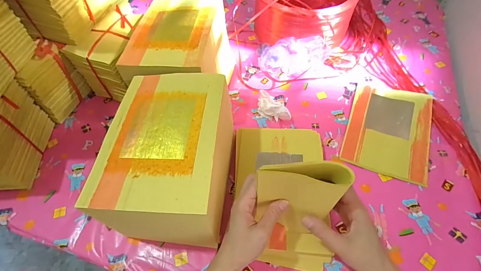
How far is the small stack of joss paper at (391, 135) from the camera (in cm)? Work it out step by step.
Opposite edges: (347, 124), (429, 146)
Actual size ≈ 18.2 cm
Size in the image = √((429 - 347)² + (146 - 124)²) = 85 px
Focal length ≈ 250 px
Distance = focal length · actual size / size in the image = 250 · 18.2 / 85 = 53.5 cm
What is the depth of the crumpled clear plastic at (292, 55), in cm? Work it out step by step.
Opposite edges: (258, 63), (326, 50)
Actual size ≈ 17.8 cm
Size in the image = √((326 - 258)² + (63 - 50)²) = 69 px
Distance = focal length · actual size / size in the image = 250 · 17.8 / 69 = 64.5 cm
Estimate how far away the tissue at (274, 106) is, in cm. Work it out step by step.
Opposite edges: (257, 99), (291, 118)
Actual size ≈ 8.7 cm
Size in the image = √((291 - 257)² + (118 - 99)²) = 39 px
Distance = focal length · actual size / size in the image = 250 · 8.7 / 39 = 55.8 cm
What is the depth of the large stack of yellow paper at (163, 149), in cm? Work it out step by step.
Opposite edges: (154, 74), (154, 240)
Actual size ≈ 27.1 cm
Size in the image = 240 - 74 = 166 px
Distance = focal length · actual size / size in the image = 250 · 27.1 / 166 = 40.8 cm
